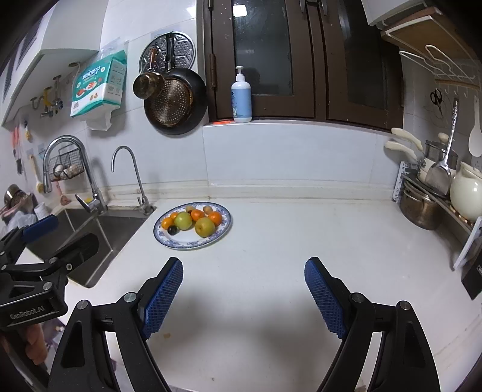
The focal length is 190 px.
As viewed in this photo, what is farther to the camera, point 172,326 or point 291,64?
point 291,64

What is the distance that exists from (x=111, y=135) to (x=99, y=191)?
0.24 metres

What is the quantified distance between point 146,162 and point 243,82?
442 millimetres

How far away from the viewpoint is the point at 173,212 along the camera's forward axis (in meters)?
0.55

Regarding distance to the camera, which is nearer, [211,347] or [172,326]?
[211,347]

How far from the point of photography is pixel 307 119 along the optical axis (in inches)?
21.65

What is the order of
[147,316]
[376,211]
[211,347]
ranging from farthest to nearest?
[376,211]
[211,347]
[147,316]

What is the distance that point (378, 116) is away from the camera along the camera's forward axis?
0.49 m

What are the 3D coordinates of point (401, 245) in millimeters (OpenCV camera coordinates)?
(428, 102, 360)

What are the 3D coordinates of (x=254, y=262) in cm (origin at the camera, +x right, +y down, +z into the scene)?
(2.2, 11.4, 37.6)

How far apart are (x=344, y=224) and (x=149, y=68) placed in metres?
0.78

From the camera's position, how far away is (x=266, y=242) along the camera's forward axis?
429 millimetres

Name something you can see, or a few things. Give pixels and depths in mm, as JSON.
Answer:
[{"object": "plate", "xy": [193, 243], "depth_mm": 424}]

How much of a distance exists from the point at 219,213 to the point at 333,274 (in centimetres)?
32.0

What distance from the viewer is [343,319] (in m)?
0.06

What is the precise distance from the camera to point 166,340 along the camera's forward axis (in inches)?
8.63

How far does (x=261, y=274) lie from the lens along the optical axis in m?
0.35

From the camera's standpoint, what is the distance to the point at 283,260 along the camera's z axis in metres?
0.38
